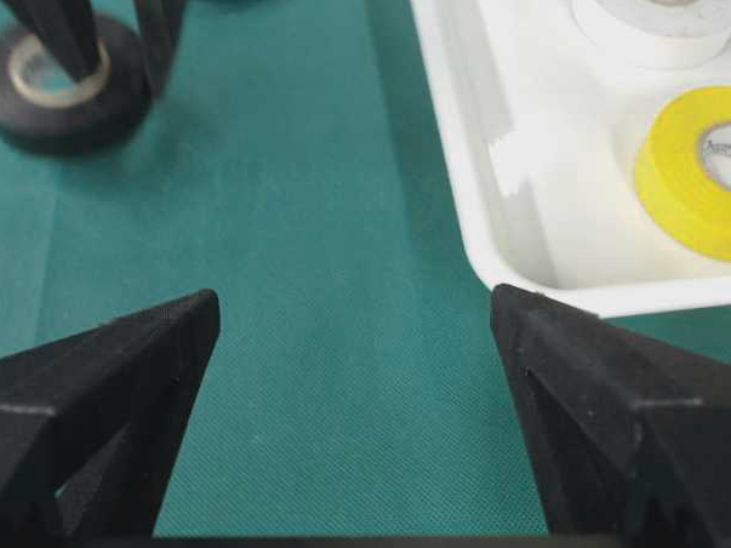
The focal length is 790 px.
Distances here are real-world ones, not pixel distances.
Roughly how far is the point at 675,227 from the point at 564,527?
0.715 ft

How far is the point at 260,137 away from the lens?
336 mm

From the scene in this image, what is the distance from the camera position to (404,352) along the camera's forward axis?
289mm

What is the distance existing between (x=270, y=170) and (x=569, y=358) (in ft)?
0.771

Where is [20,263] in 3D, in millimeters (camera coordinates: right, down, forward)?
(-134, -4, 304)

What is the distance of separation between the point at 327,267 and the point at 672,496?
0.231 m

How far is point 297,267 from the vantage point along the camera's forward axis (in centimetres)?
30.6

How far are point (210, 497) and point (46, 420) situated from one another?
18.4 centimetres

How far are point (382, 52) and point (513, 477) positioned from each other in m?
0.199

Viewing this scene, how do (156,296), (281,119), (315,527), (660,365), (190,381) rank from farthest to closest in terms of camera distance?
(281,119), (156,296), (315,527), (190,381), (660,365)

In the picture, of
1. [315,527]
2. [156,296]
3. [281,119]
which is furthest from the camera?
[281,119]

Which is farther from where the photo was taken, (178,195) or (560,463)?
(178,195)

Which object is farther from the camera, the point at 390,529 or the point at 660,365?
the point at 390,529

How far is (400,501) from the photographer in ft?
0.860

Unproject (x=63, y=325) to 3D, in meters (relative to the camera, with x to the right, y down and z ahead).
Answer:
(-0.112, 0.019, 0.291)

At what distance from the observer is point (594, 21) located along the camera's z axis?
1.168 feet

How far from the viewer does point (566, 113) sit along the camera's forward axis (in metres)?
0.344

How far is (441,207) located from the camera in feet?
1.050

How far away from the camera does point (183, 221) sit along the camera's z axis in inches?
12.40

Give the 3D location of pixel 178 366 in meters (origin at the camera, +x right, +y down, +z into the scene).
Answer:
(-0.032, 0.016, 0.133)

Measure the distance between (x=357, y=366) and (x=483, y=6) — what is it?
193 mm

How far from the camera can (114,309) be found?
11.61 inches

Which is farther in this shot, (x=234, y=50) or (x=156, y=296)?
(x=234, y=50)
